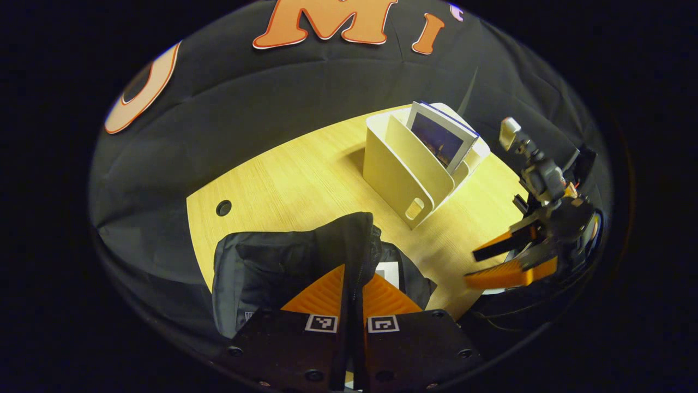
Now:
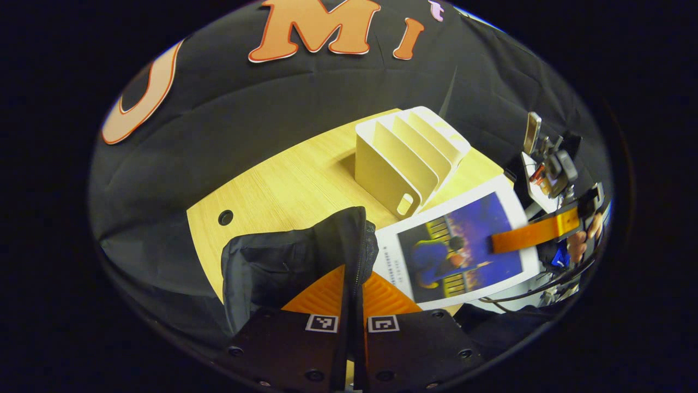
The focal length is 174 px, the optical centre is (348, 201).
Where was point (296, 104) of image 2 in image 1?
[306, 93]
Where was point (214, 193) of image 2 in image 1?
[214, 181]
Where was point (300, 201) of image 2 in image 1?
[302, 195]
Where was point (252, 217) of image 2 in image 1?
[250, 209]
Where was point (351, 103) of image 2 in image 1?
[365, 95]
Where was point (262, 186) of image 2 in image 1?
[263, 177]
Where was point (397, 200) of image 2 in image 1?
[406, 203]
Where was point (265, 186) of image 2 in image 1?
[267, 178]
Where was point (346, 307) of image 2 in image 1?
on the gripper
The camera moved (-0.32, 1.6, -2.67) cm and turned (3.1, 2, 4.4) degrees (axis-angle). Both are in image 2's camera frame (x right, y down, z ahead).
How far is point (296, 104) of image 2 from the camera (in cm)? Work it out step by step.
In image 1: (306, 93)
Lens distortion: too large to triangulate
Depth by eye ≈ 43.8 cm
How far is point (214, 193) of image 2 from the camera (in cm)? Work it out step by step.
In image 1: (214, 181)
Lens distortion: too large to triangulate
Depth by eye ≈ 45.4 cm
